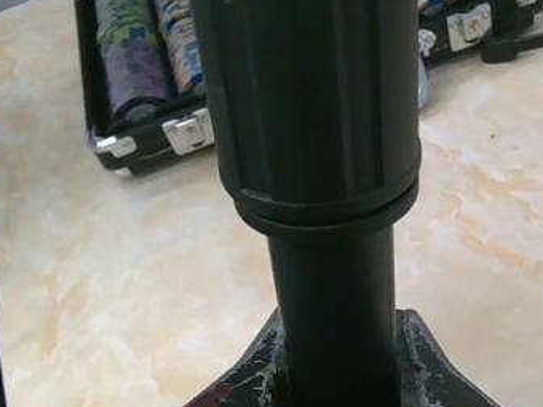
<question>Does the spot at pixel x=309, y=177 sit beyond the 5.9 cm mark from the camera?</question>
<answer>yep</answer>
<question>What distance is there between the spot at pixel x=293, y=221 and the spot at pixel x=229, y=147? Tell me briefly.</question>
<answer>About 1.3 cm.</answer>
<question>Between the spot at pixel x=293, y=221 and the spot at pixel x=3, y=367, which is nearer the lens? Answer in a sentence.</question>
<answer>That's the spot at pixel x=293, y=221.</answer>
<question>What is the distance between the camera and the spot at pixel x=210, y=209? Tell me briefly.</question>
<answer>Looks like 41.2 cm.</answer>
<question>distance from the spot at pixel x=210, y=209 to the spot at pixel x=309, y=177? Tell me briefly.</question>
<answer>Roughly 32.7 cm in a straight line.</answer>
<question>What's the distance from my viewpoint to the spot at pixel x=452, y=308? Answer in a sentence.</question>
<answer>That's 31.8 cm.</answer>
